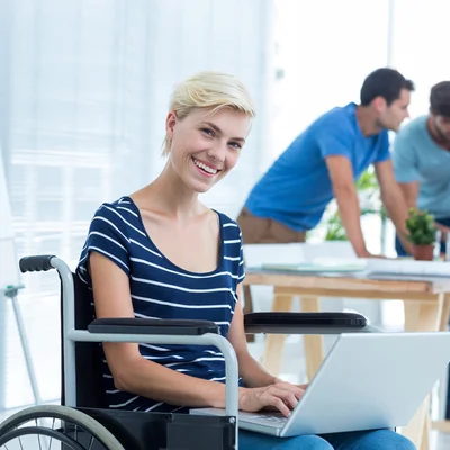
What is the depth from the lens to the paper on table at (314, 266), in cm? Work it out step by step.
Opposite edges: (261, 265), (366, 265)
Physical size parallel to the image plane: about 31.1 cm
Size in the image = 366 - 261 = 105 px
Focal length: about 1860 px
Depth = focal length * physical size / size in the image = 1860 * 31.1 / 105 = 550.9 cm
